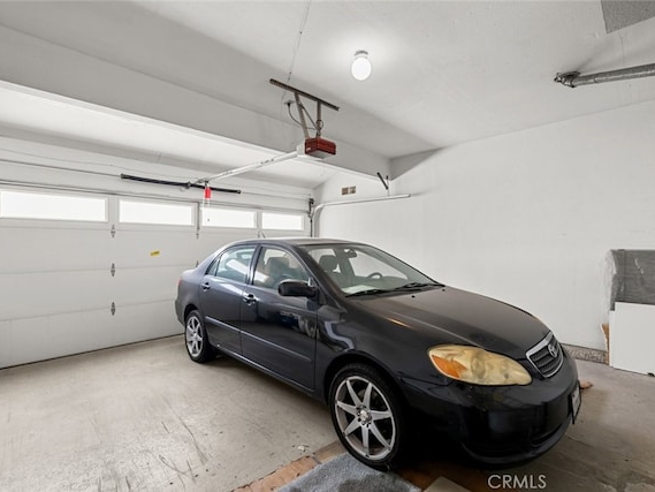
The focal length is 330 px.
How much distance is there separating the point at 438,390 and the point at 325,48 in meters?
2.37

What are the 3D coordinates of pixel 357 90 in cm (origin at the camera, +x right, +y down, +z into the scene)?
(29, -146, 306)

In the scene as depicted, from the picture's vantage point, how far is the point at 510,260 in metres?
4.14

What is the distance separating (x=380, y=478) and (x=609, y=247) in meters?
3.49

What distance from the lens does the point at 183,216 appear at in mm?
4910

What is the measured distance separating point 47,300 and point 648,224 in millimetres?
6475

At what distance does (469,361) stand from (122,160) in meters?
4.56

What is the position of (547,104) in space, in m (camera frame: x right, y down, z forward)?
(2.27, -1.46, 3.29)

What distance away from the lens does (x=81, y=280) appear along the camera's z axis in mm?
3984

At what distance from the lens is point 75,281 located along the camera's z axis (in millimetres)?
3944

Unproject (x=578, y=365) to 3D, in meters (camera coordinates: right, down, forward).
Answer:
(2.64, 1.26, 3.35)

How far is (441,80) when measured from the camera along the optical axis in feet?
9.35

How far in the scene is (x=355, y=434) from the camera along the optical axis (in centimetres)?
189

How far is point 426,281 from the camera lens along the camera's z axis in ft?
8.76

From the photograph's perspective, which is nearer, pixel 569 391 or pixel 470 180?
pixel 569 391

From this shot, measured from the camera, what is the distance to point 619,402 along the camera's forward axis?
99.4 inches

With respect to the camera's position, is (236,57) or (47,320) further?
(47,320)

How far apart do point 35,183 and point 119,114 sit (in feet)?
6.11

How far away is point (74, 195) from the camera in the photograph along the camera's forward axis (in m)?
3.94

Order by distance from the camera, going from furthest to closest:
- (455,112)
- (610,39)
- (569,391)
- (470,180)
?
(470,180), (455,112), (610,39), (569,391)

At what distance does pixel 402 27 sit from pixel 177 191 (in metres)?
3.80

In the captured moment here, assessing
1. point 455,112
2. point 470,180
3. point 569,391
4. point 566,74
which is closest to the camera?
point 569,391

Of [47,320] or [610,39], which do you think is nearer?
[610,39]
